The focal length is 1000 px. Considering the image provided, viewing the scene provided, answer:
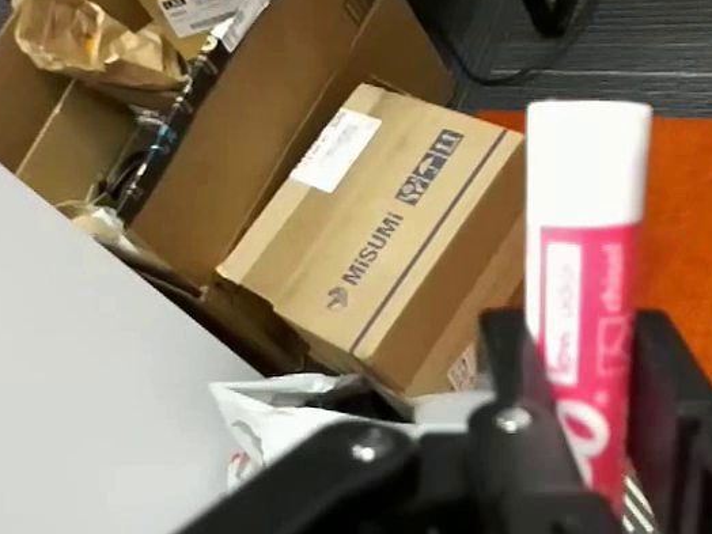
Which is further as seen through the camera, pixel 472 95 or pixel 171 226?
pixel 472 95

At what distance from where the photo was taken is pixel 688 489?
129 mm

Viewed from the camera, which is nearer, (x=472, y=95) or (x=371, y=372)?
(x=371, y=372)

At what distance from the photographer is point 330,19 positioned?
110.7 centimetres

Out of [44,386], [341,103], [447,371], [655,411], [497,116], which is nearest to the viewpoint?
[655,411]

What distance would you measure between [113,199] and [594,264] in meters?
0.964

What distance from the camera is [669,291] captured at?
1.047 meters

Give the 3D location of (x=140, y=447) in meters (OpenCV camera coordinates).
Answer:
(-0.204, 0.172, 0.955)

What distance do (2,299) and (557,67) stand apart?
0.770 metres

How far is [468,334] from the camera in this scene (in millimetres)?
1020

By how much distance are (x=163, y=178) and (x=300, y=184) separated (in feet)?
0.535

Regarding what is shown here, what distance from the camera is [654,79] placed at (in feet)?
3.924

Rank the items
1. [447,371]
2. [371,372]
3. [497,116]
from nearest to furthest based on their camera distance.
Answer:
[371,372] < [447,371] < [497,116]

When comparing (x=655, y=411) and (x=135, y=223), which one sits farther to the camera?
(x=135, y=223)

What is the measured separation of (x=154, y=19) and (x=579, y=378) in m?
1.078

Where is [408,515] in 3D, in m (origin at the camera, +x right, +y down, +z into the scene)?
(0.006, 0.029, 0.118)

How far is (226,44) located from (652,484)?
908 millimetres

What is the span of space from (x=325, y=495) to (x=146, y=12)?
3.899 feet

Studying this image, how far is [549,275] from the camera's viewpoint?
5.92 inches

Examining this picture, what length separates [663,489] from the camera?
0.454 ft

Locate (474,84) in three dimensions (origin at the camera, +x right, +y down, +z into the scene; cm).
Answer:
(15.9, -24.3, 132.6)

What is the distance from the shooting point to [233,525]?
106 mm

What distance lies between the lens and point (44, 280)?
0.844 m
